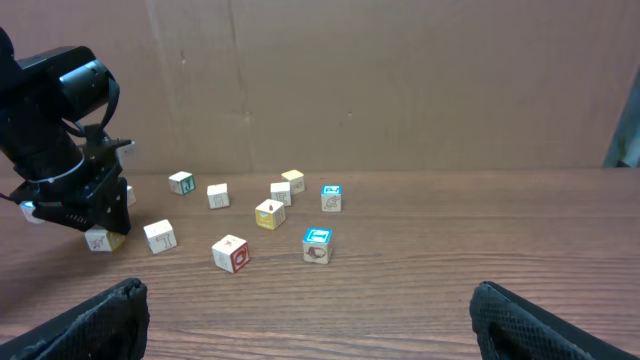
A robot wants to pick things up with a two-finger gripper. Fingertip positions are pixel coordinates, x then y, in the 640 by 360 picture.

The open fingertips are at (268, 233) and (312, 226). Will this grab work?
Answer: No

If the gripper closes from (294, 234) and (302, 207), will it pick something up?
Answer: No

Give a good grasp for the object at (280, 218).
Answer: [[249, 222], [291, 216]]

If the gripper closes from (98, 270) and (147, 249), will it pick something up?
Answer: No

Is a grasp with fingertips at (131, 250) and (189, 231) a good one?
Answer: Yes

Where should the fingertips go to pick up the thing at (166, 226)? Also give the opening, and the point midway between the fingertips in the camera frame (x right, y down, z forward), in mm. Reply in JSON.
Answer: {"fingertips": [[143, 247], [180, 236]], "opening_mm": 48, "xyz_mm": [-209, 85, 436]}

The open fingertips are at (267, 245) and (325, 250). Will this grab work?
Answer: No

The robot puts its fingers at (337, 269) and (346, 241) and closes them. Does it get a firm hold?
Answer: No

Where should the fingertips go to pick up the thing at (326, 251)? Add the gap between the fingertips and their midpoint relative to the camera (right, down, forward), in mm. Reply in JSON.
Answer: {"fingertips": [[299, 248], [340, 253]], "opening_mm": 53, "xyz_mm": [3, 89, 402]}

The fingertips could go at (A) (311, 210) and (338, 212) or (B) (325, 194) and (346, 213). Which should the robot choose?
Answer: B

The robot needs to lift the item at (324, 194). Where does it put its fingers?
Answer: [[319, 202], [345, 204]]

